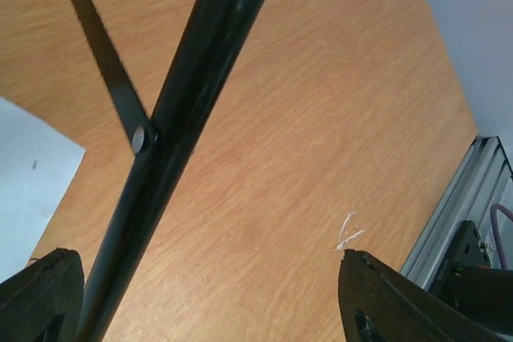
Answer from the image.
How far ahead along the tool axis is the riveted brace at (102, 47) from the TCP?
About 4.5 cm.

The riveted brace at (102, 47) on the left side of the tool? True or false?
true

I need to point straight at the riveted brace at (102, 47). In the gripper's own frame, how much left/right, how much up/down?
Left by 3.4 cm / up by 4.7 cm.

